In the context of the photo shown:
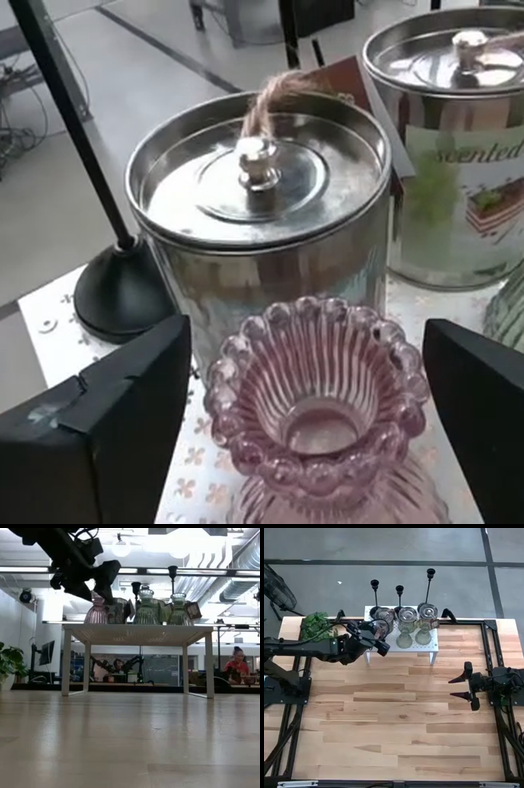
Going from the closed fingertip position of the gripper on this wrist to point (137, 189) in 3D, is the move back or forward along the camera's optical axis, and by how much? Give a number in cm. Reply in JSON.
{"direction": "forward", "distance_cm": 2.5}

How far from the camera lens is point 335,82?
0.157 metres

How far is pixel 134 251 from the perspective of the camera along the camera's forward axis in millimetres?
215

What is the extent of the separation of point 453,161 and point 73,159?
2.496m

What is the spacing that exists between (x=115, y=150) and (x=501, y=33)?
7.804 ft

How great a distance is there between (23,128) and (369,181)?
2.839 metres

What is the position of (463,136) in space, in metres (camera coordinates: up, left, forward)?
(0.042, -0.067, 0.154)

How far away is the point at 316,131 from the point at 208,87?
276.1cm

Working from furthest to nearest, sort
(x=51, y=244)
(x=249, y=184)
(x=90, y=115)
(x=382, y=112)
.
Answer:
1. (x=90, y=115)
2. (x=51, y=244)
3. (x=382, y=112)
4. (x=249, y=184)

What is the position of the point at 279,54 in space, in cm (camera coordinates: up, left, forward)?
(128.3, -10.3, 291.6)

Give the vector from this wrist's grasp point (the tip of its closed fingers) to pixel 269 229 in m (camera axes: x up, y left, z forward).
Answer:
(0.028, 0.009, 0.008)

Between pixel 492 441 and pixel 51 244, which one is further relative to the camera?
pixel 51 244

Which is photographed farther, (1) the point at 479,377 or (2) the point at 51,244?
(2) the point at 51,244

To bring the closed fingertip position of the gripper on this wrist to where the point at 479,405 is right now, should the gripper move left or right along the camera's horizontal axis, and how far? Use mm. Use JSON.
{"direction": "right", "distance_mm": 27}

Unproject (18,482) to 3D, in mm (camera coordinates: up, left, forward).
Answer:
(-21, 24, 45)

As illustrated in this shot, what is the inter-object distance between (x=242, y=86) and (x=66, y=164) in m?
1.054

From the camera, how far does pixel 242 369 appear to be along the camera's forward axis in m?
0.104

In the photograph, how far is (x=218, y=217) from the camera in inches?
4.85

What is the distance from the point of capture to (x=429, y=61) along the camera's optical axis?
17.2 centimetres

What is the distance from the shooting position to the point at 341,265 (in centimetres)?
12.3

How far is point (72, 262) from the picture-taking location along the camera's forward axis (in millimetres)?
1802

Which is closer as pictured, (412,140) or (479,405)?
(479,405)

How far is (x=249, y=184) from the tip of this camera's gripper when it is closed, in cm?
5.0

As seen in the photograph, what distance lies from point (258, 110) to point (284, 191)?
0.118ft

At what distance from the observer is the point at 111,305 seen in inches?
8.39

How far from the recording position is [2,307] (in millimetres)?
1672

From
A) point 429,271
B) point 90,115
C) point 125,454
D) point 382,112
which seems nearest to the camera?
point 125,454
